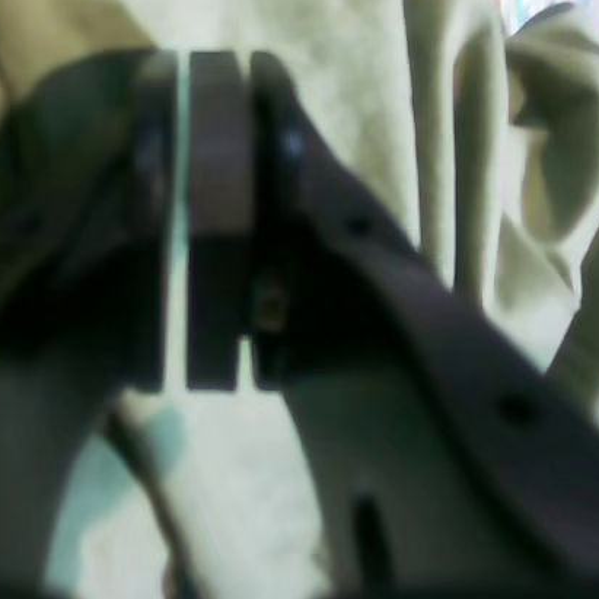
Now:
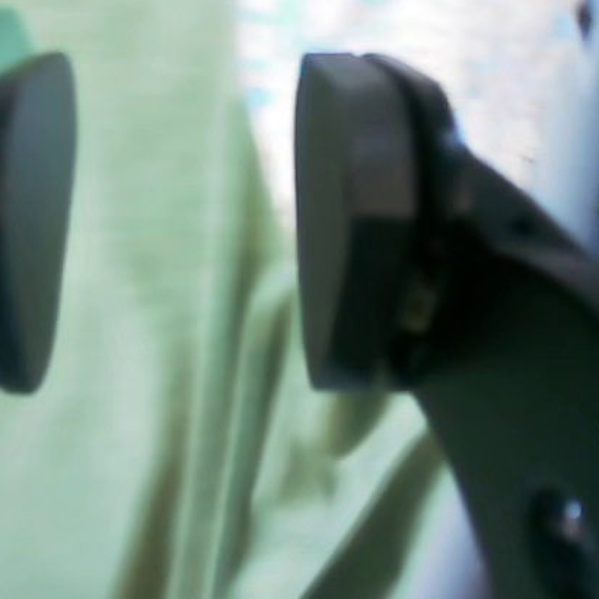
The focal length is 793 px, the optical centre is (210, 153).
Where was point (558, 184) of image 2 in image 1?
out of view
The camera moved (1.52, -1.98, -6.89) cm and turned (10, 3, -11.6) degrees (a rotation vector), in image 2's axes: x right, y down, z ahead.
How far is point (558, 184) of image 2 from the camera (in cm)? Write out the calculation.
Match in image 1: out of view, so can't triangulate
Estimated depth ≈ 74.9 cm
